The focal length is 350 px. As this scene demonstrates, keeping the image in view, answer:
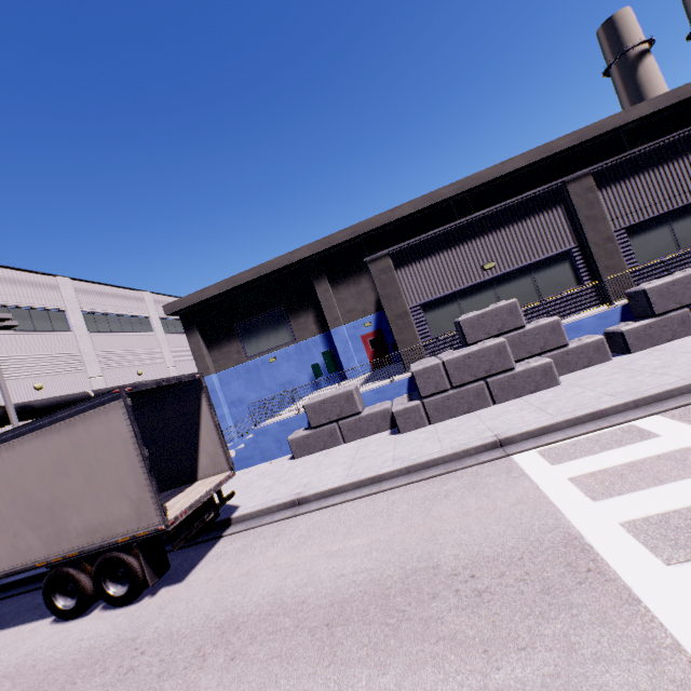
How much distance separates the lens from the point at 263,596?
18.0ft

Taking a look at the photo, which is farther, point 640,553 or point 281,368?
point 281,368

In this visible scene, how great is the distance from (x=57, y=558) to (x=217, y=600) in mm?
3753

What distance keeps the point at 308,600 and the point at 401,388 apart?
852 centimetres

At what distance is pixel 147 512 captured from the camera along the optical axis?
6586mm

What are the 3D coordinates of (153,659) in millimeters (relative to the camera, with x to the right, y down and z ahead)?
(-2745, 4493, 4949)

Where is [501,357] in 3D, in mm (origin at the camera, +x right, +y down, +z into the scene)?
(4671, 372, 10344)

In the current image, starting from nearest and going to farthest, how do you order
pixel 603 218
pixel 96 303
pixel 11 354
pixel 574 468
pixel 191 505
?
pixel 574 468 → pixel 191 505 → pixel 603 218 → pixel 11 354 → pixel 96 303

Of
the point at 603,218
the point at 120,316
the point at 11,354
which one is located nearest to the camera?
the point at 603,218

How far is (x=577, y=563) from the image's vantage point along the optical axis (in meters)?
4.00

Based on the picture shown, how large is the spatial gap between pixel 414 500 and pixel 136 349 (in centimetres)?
2906

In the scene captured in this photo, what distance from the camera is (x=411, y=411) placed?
35.5 ft

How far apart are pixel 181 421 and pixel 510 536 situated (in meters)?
8.15

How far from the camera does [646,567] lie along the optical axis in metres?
3.63

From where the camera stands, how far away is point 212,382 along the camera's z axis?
24.4 m

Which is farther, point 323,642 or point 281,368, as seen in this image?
point 281,368

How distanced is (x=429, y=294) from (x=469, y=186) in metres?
10.7

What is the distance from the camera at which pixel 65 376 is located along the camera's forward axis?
22.2 meters

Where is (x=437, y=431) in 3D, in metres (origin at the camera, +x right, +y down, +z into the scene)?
(2.64, 2.45, 9.87)

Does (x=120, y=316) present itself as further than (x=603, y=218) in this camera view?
Yes

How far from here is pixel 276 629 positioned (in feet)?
15.3

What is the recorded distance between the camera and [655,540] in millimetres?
3926

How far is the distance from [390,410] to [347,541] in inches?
237
